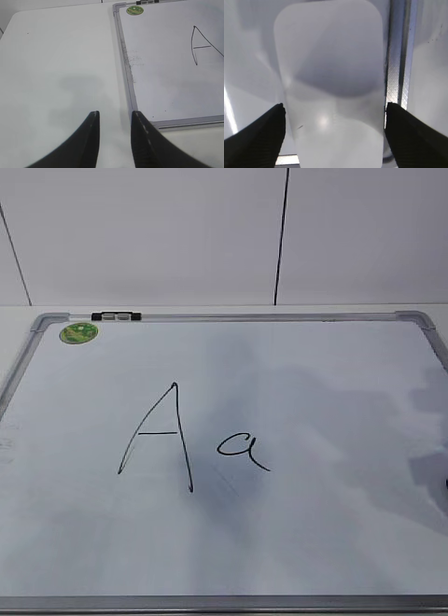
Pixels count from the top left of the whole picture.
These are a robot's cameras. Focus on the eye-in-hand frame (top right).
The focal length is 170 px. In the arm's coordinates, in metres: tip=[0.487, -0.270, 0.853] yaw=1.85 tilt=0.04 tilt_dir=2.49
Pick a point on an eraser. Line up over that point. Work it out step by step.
Eraser: pixel (329, 66)
Going straight down, the gripper lands at: (333, 94)
Gap right in the image ≈ -0.003 m
Gap up in the image ≈ 0.026 m
Image right, in the arm's axes = (cos(yaw), sin(yaw)) = (cos(1.85), sin(1.85)) = (-0.276, 0.961)
Image up, in the arm's axes = (-sin(yaw), cos(yaw)) = (-0.961, -0.276)
Move = gap right · image right + gap up · image up = -0.003 · (-0.276, 0.961) + 0.026 · (-0.961, -0.276) = (-0.024, -0.010) m
Goal = tip + move = (0.487, -0.270) + (-0.024, -0.010) = (0.463, -0.280) m
Length of the move = √((-0.024)² + (-0.010)²) = 0.026 m
Lined up already (within 0.02 m)? 0.026 ≥ 0.02, so no
